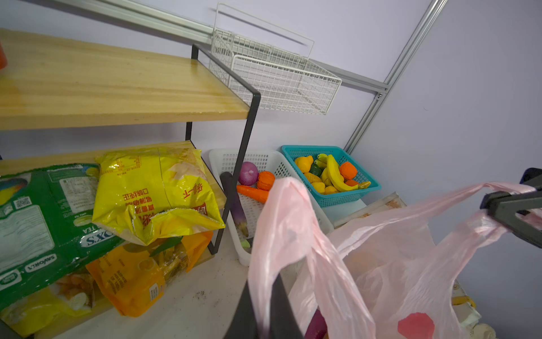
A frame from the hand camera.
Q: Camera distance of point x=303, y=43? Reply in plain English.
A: Roughly 20.3 inches.
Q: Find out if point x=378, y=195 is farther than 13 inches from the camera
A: yep
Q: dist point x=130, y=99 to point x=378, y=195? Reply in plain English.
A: ~35.7 inches
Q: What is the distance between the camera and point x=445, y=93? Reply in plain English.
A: I'd say 24.5 inches.
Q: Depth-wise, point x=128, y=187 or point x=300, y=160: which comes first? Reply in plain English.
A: That's point x=128, y=187.
